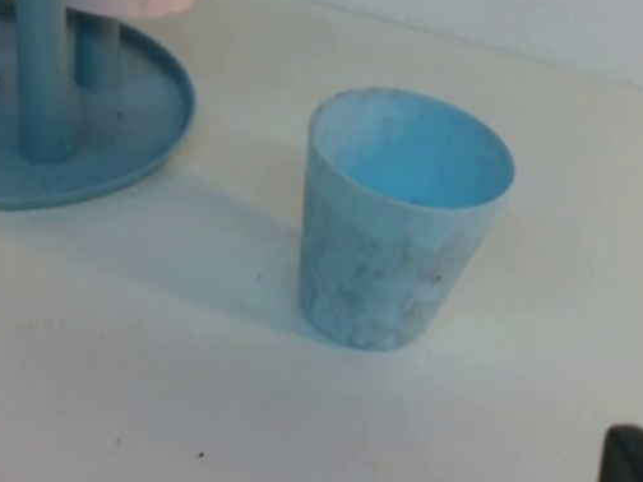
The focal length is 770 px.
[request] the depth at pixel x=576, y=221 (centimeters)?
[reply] It's 43.2 centimeters away.
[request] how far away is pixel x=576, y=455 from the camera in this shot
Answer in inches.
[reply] It's roughly 12.1 inches from the lens.
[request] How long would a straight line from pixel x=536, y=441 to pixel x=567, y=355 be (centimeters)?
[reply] Just about 5.7 centimeters.
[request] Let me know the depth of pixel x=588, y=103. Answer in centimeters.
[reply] Its depth is about 54.6 centimeters.
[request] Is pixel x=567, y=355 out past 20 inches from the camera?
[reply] No.
